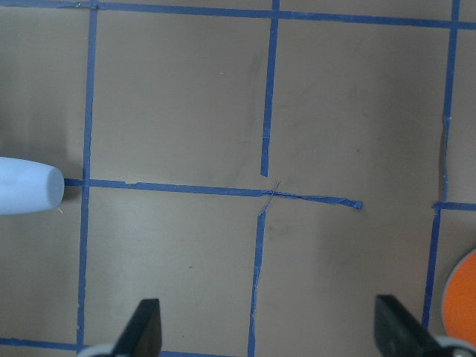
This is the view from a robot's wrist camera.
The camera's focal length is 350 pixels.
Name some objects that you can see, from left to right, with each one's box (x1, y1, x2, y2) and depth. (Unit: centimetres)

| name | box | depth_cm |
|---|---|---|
| light blue plastic bottle | [0, 157, 64, 215] | 41.4 |
| orange round plate | [443, 251, 476, 346] | 46.1 |

